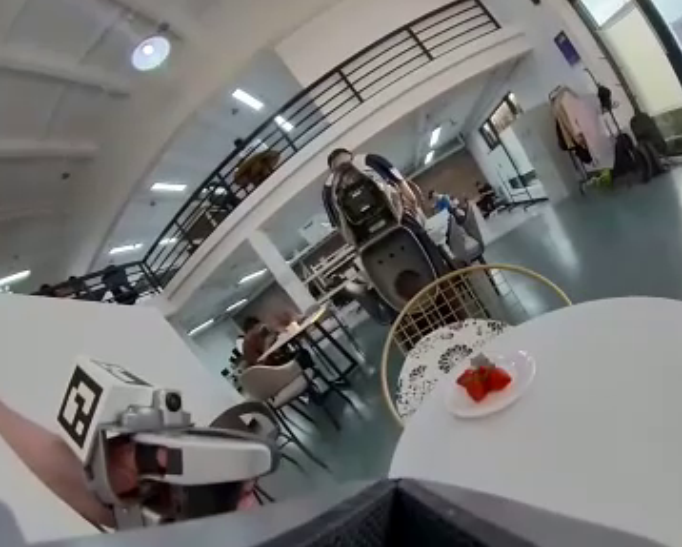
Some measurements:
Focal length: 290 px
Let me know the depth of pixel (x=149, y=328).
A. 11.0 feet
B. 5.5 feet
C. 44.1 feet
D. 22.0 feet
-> A
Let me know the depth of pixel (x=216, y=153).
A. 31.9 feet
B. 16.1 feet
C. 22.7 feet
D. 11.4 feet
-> B
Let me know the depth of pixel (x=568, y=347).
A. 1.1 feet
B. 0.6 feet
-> A
